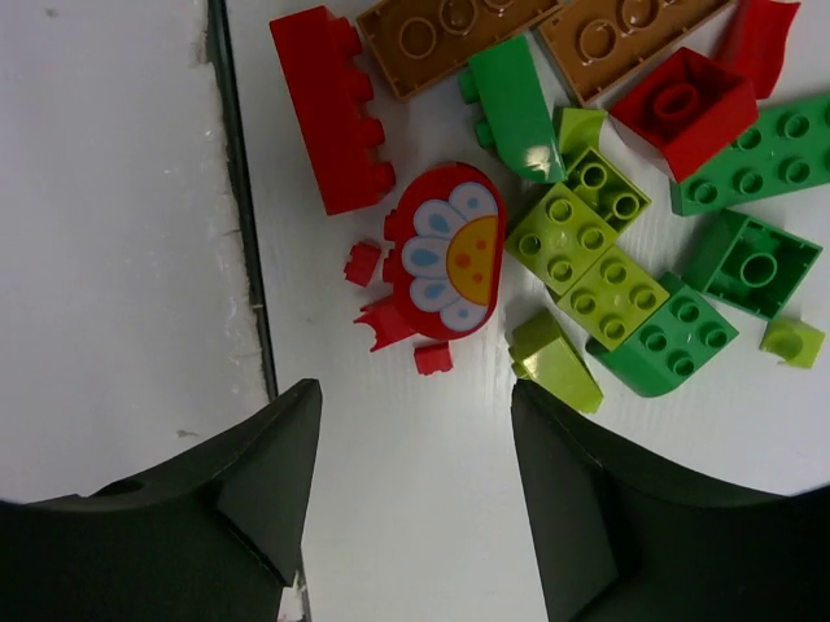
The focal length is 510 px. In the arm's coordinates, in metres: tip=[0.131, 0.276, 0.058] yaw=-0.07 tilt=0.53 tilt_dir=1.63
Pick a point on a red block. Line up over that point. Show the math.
Red block: at (318, 42)
Spot straight below the gripper: (425, 335)
Offset right in the image ≈ -0.033 m
Offset up in the image ≈ 0.099 m
Image right, in the arm's axes = (cos(yaw), sin(yaw)) = (cos(-0.07), sin(-0.07)) = (0.998, -0.070)
Image up, in the arm's axes = (-sin(yaw), cos(yaw)) = (0.070, 0.998)
Move = offset right · image right + offset up · image up = -0.033 · (0.998, -0.070) + 0.099 · (0.070, 0.998) = (-0.026, 0.101) m
Goal = tip + move = (0.131, 0.276) + (-0.026, 0.101) = (0.105, 0.377) m
Length of the move = √((-0.026)² + 0.101²) = 0.104 m
Lined up before the move (within 0.02 m)? 0.104 ≥ 0.02, so no
